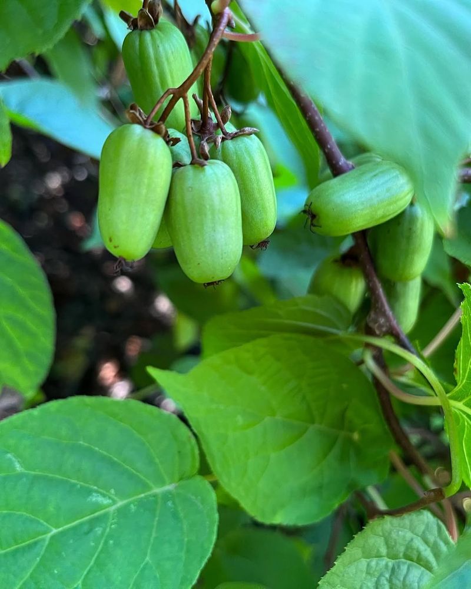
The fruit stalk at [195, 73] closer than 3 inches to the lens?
no
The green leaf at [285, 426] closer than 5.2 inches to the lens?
no
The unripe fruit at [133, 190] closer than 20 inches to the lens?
yes
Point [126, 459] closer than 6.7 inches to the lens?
no
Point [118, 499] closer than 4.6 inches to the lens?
no
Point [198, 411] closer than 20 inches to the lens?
yes
